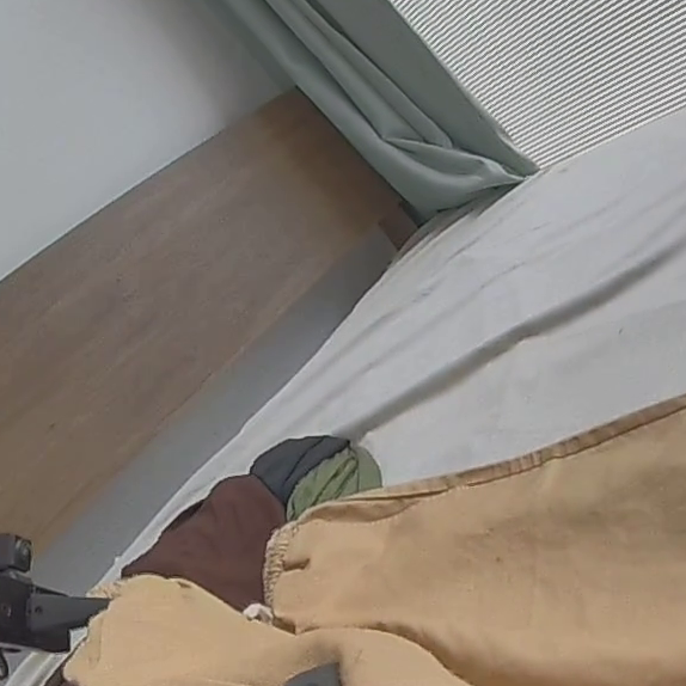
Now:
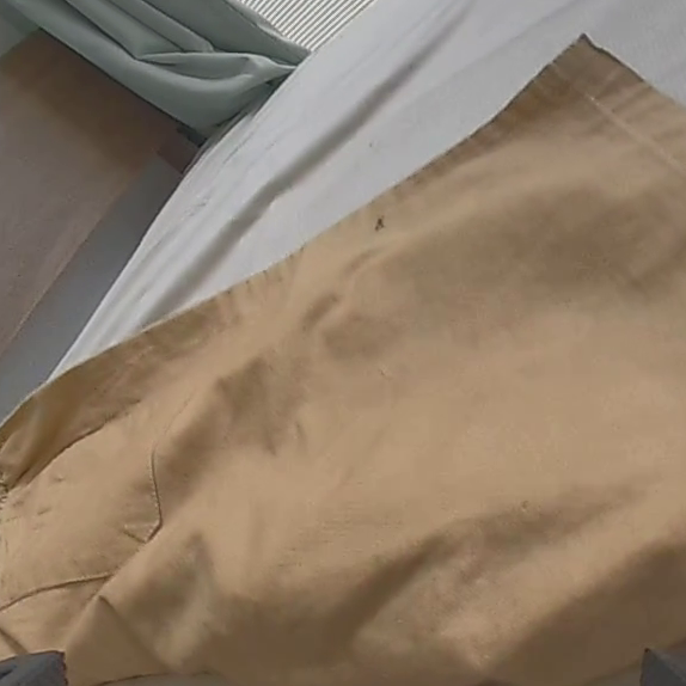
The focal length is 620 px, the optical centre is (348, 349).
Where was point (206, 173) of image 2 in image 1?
[429, 265]
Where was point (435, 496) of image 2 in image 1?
[679, 641]
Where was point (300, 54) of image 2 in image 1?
[528, 168]
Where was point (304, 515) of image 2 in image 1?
[592, 630]
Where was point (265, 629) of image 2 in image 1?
out of view
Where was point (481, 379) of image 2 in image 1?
out of view
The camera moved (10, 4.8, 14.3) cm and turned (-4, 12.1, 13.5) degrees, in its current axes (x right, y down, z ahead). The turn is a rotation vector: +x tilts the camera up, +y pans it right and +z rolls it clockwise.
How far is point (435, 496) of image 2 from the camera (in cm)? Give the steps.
In image 1: (679, 641)
Lens distortion: too large to triangulate
Depth by eye ≈ 14.0 cm
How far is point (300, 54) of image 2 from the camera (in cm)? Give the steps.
In image 1: (528, 168)
Lens distortion: too large to triangulate
Depth by eye ≈ 116.4 cm
